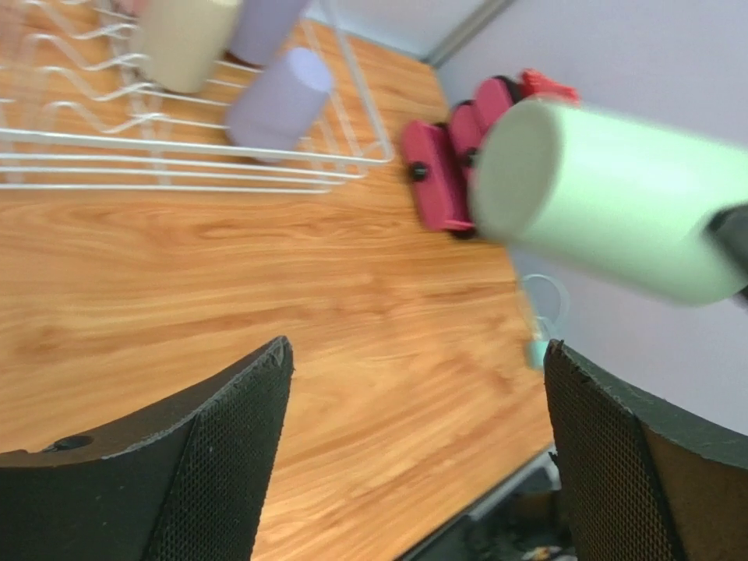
Prompt: In the left-right direction, how far is the green cup at (617, 199) from the fingers?
Response: Best guess: 3.2 in to the right.

Prompt: From the tips of the fingers, how far forward along the approach axis is the green cup at (617, 199)?
Response: About 3.1 in along the axis.

